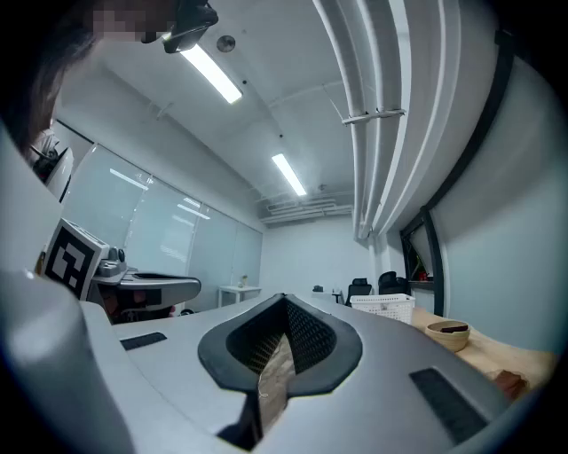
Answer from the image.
Q1. Can you measure the white basket located at (383, 307) to pixel (254, 285) (metres)?
A1. Approximately 3.58 m.

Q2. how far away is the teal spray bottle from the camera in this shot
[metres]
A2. Not in this picture.

Q3. Please tell me the depth of pixel (247, 173) as seen from the camera. [metres]
A3. Approximately 3.10 m.

